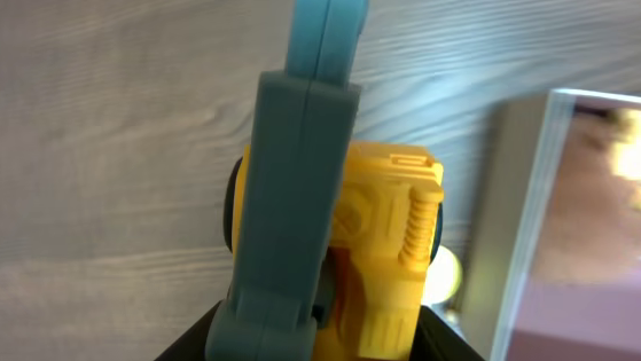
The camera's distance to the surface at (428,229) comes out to 7.4cm.
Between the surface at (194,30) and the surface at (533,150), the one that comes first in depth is the surface at (533,150).
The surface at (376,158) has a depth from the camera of 8.4cm.
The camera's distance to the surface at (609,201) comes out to 22.9cm.
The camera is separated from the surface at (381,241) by 7.6cm.
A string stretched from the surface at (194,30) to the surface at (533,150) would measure 27.2cm.
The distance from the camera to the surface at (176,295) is 34.8cm.
